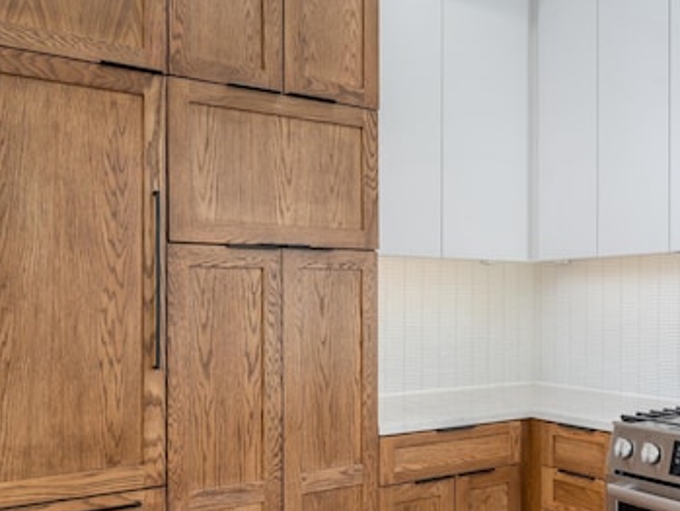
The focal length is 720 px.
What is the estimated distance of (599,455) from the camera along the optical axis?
236 centimetres

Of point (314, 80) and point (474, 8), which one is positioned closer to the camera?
point (314, 80)

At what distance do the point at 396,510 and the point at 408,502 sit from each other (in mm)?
52

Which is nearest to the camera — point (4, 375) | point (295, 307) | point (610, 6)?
point (4, 375)

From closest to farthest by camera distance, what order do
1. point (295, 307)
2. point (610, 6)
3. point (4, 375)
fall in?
point (4, 375) → point (295, 307) → point (610, 6)

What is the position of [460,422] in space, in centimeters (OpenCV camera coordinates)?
(43, 60, 251)

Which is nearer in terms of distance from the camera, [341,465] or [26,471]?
[26,471]

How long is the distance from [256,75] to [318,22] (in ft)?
0.94

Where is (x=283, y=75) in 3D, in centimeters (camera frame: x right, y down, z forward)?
(-16, -53, 221)

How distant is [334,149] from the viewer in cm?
229

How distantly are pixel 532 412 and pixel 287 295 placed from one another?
1.12 meters

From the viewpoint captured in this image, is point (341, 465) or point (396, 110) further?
point (396, 110)

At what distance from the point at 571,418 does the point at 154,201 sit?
1594 millimetres

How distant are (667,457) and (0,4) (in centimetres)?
216

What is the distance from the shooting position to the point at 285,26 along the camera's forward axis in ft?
7.28

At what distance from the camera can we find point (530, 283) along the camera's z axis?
11.1 feet

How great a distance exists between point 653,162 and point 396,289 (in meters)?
1.13

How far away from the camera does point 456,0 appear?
283 centimetres

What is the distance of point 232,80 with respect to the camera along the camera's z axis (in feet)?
6.96

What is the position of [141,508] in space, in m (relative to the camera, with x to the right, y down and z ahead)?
(-0.52, 0.67, 1.90)

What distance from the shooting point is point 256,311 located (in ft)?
6.92

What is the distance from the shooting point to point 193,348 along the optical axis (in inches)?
78.8

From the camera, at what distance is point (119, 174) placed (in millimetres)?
1954
